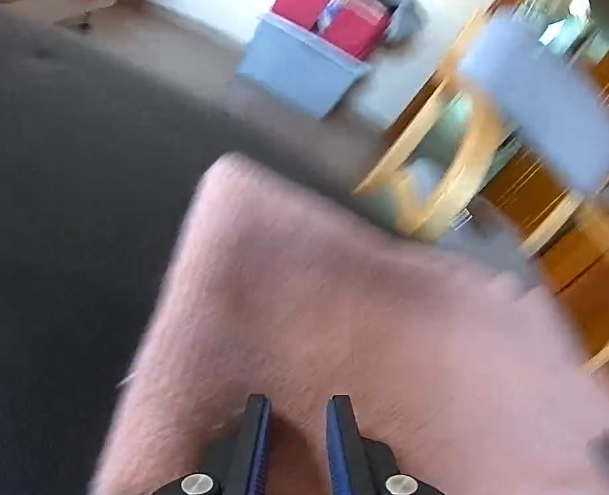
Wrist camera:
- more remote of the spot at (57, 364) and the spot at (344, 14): The spot at (344, 14)
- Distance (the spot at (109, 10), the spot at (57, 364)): 2.44 m
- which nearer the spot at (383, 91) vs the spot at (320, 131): The spot at (320, 131)
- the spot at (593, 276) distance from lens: 0.91 m
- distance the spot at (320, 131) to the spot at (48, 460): 2.01 m
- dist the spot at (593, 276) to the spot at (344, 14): 1.72 m
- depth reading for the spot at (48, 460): 0.11 m
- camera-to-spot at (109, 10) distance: 1.84 m
